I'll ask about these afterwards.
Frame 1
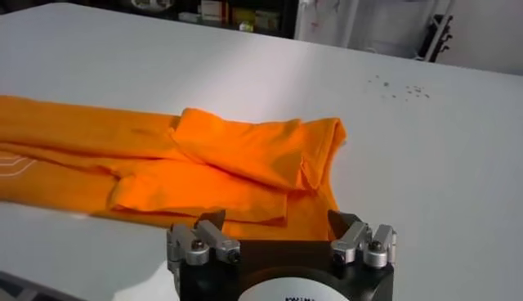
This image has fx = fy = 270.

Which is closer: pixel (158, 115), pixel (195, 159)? pixel (195, 159)
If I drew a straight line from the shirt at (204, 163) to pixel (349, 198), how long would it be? 162mm
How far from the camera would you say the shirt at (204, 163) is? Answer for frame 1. 302mm
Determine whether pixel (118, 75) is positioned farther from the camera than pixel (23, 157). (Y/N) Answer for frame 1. Y
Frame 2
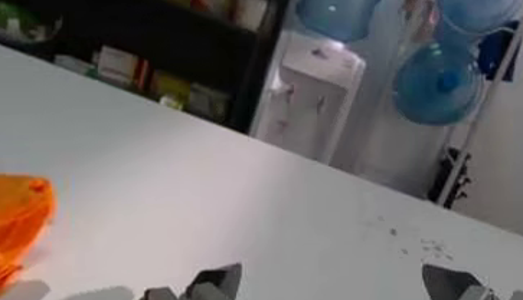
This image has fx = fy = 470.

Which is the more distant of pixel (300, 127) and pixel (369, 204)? pixel (300, 127)
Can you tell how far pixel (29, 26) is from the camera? 1932mm
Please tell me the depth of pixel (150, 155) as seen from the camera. 528mm
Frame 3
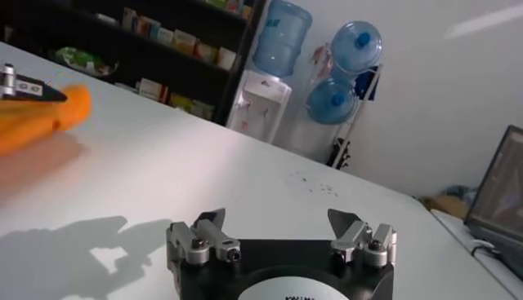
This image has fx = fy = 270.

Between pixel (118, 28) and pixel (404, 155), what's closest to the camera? pixel (118, 28)
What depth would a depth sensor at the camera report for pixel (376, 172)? 2083mm
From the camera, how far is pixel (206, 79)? 1888mm
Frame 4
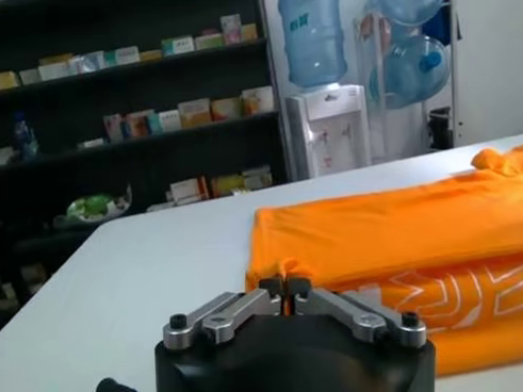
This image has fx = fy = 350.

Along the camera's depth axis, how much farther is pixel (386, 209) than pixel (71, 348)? 131mm
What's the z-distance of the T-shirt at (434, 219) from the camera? 391mm
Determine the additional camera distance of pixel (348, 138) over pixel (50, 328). 1230mm
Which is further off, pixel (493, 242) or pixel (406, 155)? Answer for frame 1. pixel (406, 155)
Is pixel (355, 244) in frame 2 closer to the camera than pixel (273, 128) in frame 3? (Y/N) Y
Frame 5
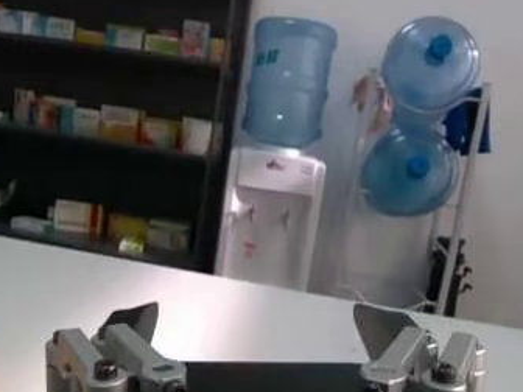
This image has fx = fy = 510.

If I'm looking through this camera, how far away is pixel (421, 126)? 1658mm
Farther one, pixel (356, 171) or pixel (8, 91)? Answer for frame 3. pixel (356, 171)
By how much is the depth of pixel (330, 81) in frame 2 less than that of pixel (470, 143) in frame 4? 463mm
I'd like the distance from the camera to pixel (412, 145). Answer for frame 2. 1944mm
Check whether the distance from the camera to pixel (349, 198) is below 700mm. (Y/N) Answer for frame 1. Y
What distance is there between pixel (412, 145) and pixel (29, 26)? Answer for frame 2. 1598mm
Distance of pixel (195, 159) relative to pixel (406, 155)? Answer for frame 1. 260mm
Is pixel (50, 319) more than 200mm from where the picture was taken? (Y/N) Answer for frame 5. Y
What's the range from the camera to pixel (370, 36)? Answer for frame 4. 1543mm
